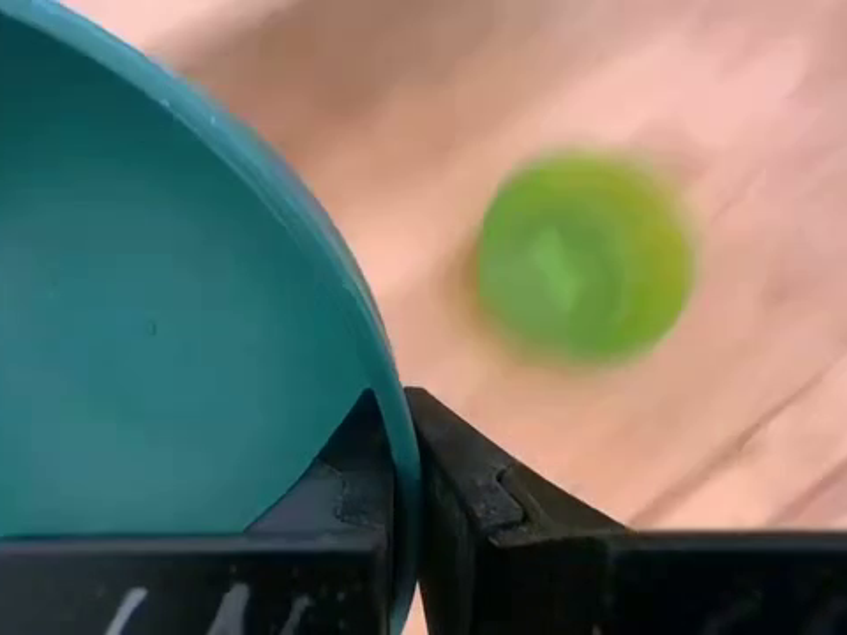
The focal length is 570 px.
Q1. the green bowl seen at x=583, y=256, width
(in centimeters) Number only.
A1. 11.6

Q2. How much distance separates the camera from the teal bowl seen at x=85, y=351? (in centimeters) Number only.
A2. 13.0

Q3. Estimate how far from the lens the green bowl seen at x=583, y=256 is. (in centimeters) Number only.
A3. 35.2

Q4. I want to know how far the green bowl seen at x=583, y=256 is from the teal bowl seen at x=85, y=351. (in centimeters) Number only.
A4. 30.6

